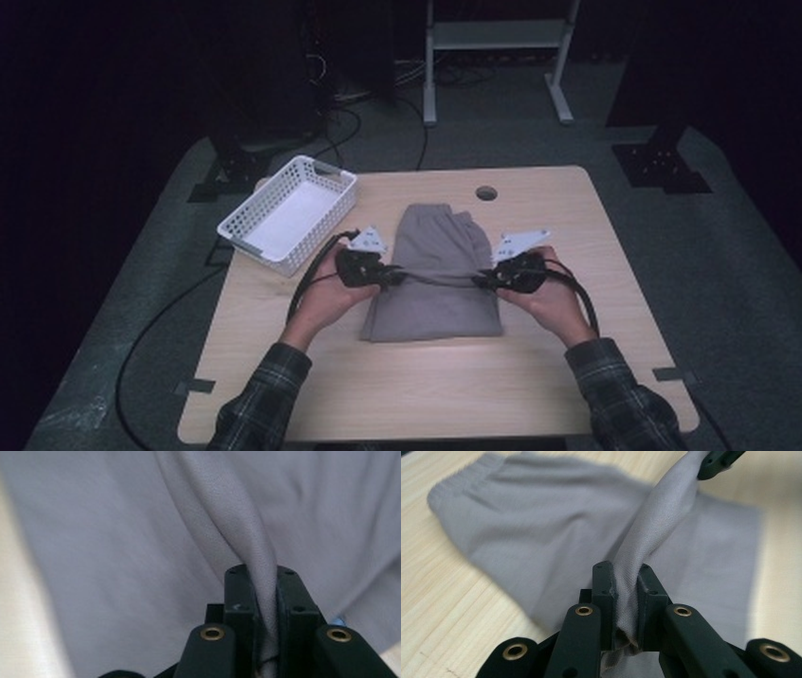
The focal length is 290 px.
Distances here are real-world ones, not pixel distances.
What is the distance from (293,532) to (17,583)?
0.581 feet

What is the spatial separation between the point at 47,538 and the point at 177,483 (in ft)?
0.355

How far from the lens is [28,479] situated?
0.219 meters

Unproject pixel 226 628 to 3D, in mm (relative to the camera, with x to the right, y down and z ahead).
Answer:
(6, 15, 69)

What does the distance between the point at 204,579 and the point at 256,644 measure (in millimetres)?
99

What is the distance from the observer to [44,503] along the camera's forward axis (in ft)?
0.674

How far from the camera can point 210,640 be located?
6.5 centimetres

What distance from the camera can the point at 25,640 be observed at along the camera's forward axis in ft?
0.548

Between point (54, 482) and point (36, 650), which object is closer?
point (36, 650)

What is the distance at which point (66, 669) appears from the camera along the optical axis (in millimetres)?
154

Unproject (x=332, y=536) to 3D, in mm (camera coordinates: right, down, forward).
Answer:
(91, -20, 189)

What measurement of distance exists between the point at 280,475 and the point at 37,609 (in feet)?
0.623

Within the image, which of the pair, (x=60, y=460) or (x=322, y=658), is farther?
(x=60, y=460)

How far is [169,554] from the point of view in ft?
0.594

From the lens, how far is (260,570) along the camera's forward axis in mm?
91

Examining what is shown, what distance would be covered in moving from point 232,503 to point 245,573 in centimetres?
2.5

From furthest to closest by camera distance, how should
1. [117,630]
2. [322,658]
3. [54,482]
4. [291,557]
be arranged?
1. [54,482]
2. [291,557]
3. [117,630]
4. [322,658]

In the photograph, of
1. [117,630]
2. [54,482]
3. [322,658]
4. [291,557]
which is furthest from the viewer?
[54,482]

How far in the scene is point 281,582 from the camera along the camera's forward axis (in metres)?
0.087

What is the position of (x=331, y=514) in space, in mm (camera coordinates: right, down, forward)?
(95, -36, 198)

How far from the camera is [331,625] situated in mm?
68

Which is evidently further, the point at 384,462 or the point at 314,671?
the point at 384,462
